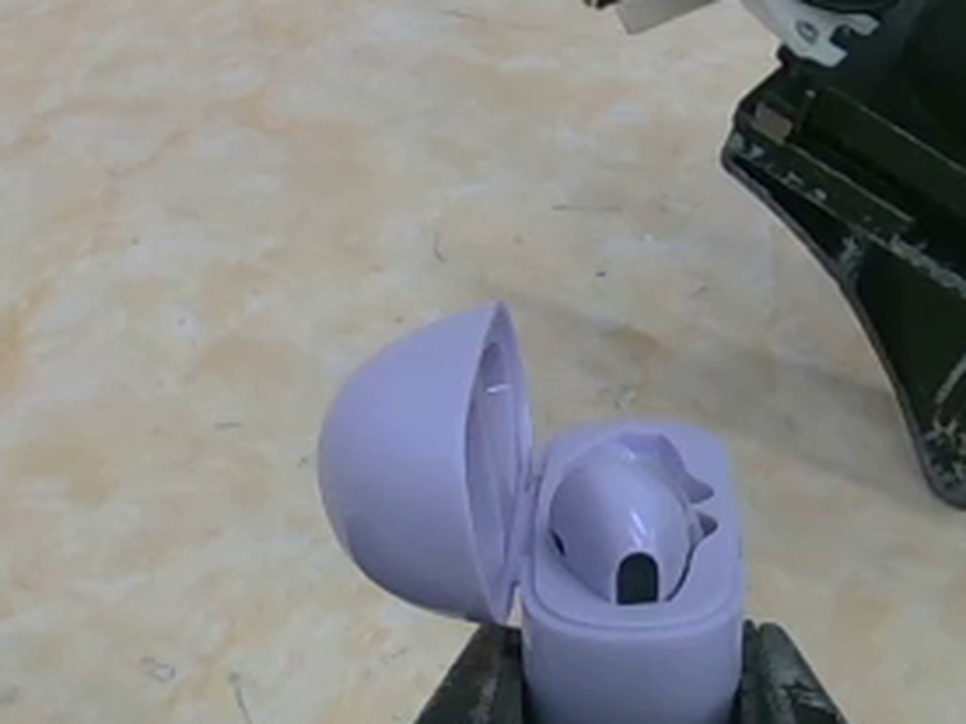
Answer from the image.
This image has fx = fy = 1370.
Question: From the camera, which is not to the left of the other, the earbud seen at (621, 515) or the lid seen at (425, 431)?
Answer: The earbud.

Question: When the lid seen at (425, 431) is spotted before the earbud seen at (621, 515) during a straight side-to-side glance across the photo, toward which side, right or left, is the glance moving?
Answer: Right.

